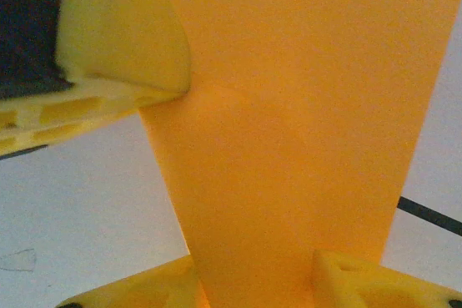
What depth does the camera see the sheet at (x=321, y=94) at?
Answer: About 111mm.
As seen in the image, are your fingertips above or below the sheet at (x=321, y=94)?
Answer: Below.
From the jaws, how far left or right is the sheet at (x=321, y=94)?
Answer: 20mm right.
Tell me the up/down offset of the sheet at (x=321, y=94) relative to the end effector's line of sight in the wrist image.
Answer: 39mm up.
